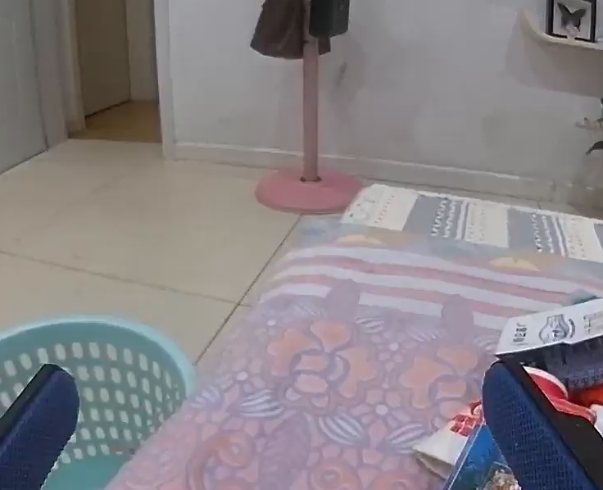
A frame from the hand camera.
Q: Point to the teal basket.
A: (116, 403)
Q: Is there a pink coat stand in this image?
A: yes
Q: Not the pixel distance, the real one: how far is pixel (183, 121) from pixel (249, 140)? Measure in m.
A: 0.31 m
